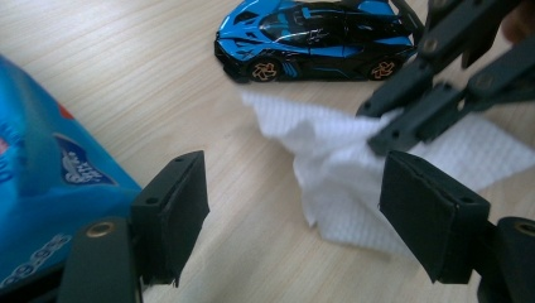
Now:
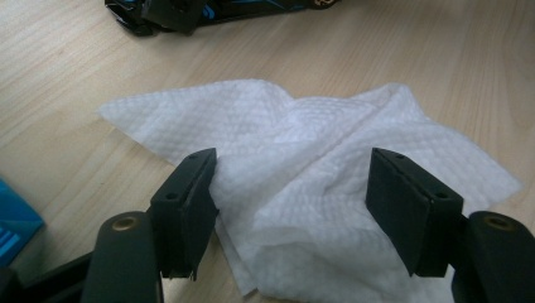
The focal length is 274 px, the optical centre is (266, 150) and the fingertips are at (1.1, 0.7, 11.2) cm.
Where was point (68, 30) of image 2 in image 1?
[175, 69]
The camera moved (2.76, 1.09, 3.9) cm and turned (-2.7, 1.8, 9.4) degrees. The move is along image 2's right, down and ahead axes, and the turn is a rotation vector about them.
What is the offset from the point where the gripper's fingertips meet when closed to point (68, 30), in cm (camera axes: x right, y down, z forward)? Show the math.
Match in image 1: (175, 69)
Lens distortion: small
Corrected for the turn = (175, 69) rotated by (2.7, -1.8, -9.4) degrees = (151, 71)
Shift in x = 151 - 68 = 83 px
Pixels from centre = 151 - 266 = -115 px
Depth = (focal length * move right - pixels from centre * move ahead) / shift = (274 * 2.76 - (-115) * 3.9) / 83 = (756.24 - (-448.5)) / 83 = 1204.74 / 83 = 14.5 cm
Right of the camera = (x - centre x) * depth / focal length = (68 - 266) * 14.5 / 274 = -10.5 cm
Down from the camera = (y - centre y) * depth / focal length = (30 - 150) * 14.5 / 274 = -6.4 cm
Offset = (right, down, depth) - fingertips = (-10.5, -6.4, 14.5) - (1.1, 0.7, 11.2) = (-11.6, -7.1, 3.3) cm
Between the fingers? no
